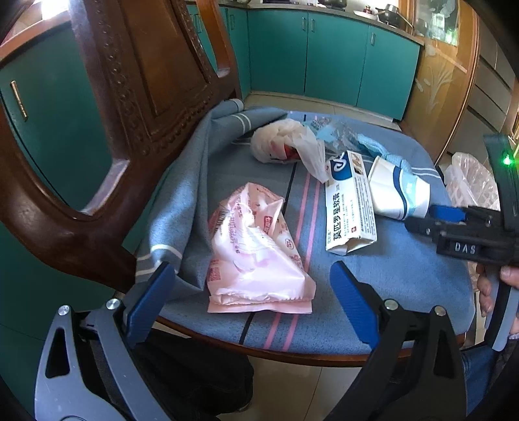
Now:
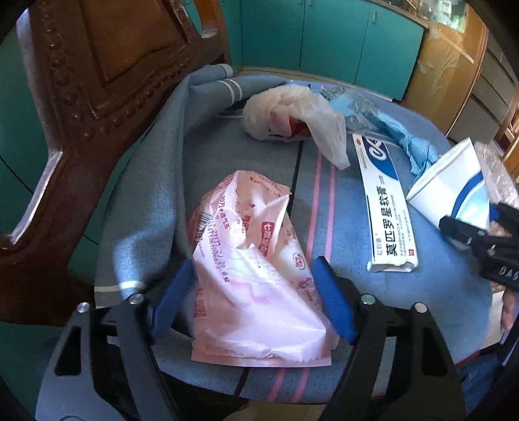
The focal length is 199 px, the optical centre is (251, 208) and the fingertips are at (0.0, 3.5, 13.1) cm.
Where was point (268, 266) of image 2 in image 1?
[268, 237]
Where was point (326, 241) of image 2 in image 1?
[309, 233]
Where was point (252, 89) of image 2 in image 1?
[258, 122]
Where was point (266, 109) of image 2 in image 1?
[268, 140]
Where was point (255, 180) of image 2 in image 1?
[260, 190]
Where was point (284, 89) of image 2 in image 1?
[281, 124]
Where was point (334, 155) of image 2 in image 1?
[317, 172]
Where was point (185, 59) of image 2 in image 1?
[206, 97]
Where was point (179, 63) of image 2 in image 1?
[203, 101]
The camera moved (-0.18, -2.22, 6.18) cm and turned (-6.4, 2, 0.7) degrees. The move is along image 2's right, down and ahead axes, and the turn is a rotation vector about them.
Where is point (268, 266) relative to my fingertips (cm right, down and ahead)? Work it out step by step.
In image 1: (268, 237)
Lens distortion: small
Without the rotation = (268, 237) rotated by (6.4, -2, -0.7) degrees = (261, 214)
Parallax in y = 214 - 266 = -52 px
Pixels from centre = 214 - 208 = 6 px
Depth = (focal length · move down - pixels from centre · move ahead) / parallax = (199 · (-2.22) - 6 · 6.18) / (-52) = (-441.78 - 37.08) / (-52) = -478.86 / (-52) = 9.2 cm
Right of the camera = (x - centre x) · depth / focal length = (268 - 251) · 9.2 / 199 = 0.8 cm
Down from the camera = (y - centre y) · depth / focal length = (266 - 208) · 9.2 / 199 = 2.7 cm
From the fingertips = (right, down, depth) - fingertips = (0.8, 2.7, 9.2) - (0.0, 3.5, 13.1) = (0.8, -0.8, -3.9) cm
Between the fingers? maybe
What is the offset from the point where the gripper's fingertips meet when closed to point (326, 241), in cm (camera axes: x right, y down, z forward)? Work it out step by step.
In image 1: (309, 233)
Lens distortion: small
Without the rotation = (309, 233) rotated by (6.4, -2, -0.7) degrees = (301, 210)
Parallax in y = 210 - 241 = -31 px
Pixels from centre = 210 - 208 = 2 px
Depth = (focal length · move down - pixels from centre · move ahead) / parallax = (199 · (-2.22) - 2 · 6.18) / (-31) = (-441.78 - 12.36) / (-31) = -454.14 / (-31) = 14.6 cm
Right of the camera ≈ 5.8 cm
Down from the camera ≈ 2.5 cm
From the fingertips = (right, down, depth) - fingertips = (5.8, 2.5, 14.6) - (0.0, 3.5, 13.1) = (5.8, -1.0, 1.5) cm
Between the fingers? no
